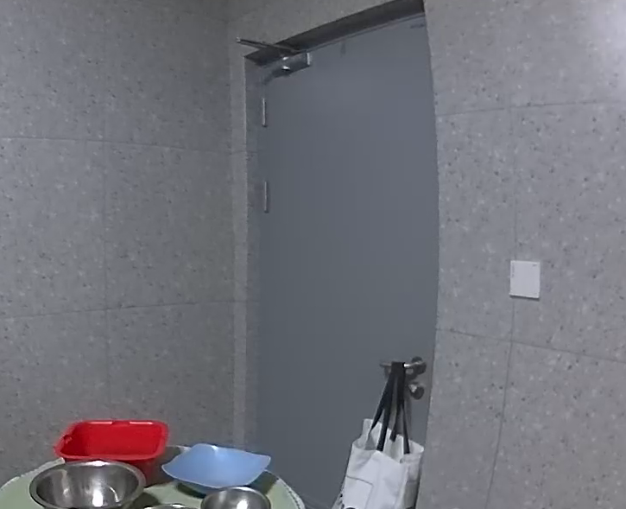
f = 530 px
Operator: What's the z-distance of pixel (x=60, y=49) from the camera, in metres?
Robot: 1.59 m
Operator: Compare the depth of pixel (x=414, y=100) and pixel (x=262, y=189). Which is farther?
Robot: pixel (x=262, y=189)
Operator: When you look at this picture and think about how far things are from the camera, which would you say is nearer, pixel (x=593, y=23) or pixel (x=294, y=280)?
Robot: pixel (x=593, y=23)
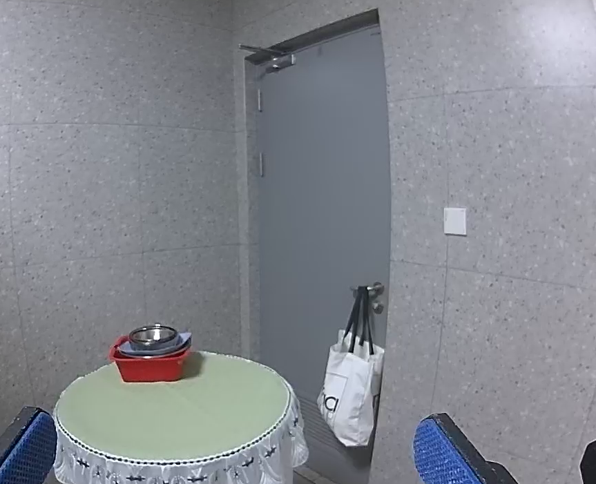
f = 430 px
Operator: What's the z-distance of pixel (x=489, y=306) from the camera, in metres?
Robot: 1.41 m
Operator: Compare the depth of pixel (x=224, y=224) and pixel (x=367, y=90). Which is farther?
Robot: pixel (x=224, y=224)
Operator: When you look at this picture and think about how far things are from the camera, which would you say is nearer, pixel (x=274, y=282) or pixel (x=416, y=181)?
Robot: pixel (x=416, y=181)
